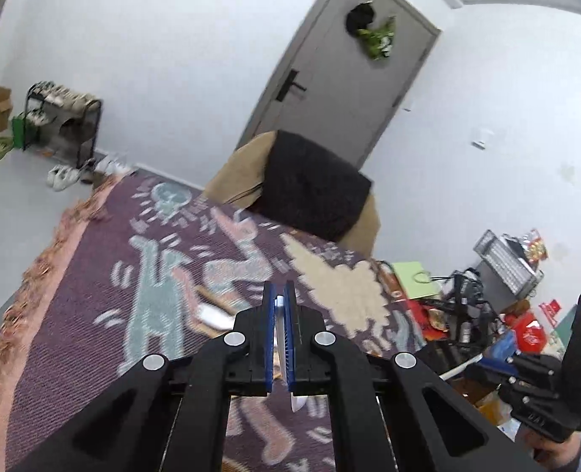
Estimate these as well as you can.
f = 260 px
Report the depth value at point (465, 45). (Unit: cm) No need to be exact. 103 cm
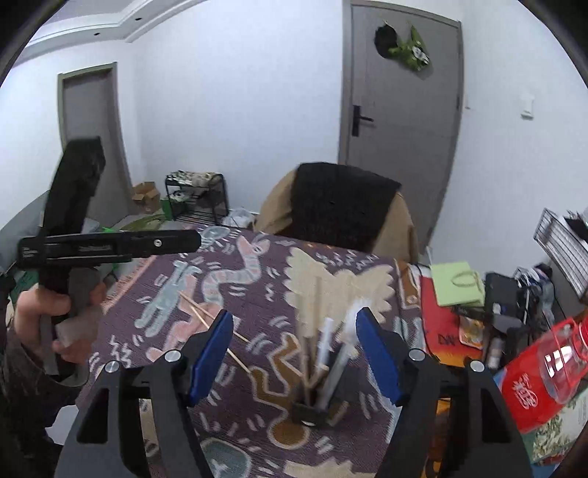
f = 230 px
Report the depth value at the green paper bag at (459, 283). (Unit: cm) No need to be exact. 44 cm
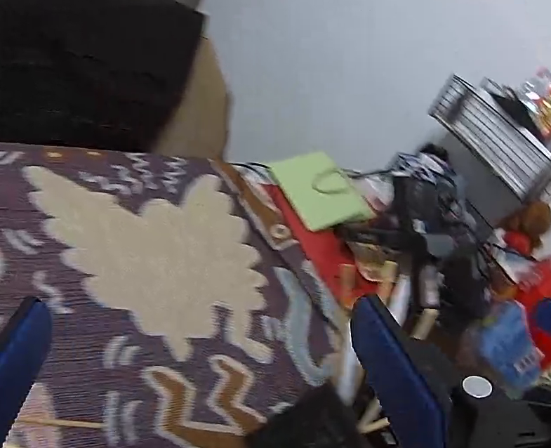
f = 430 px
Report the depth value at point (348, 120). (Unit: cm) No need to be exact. 112 cm
